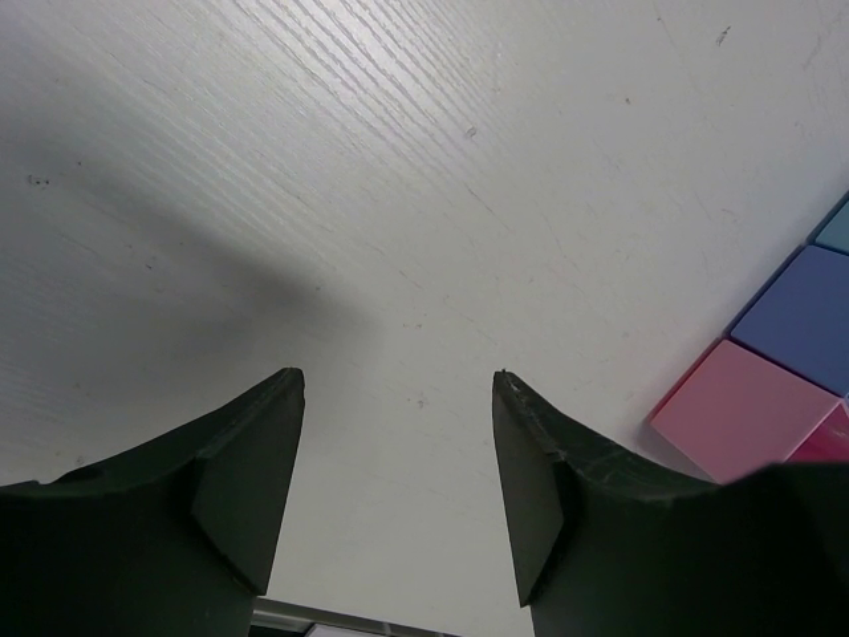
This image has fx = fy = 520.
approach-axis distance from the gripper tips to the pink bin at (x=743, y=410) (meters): 0.07
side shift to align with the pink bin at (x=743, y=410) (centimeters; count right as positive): +19
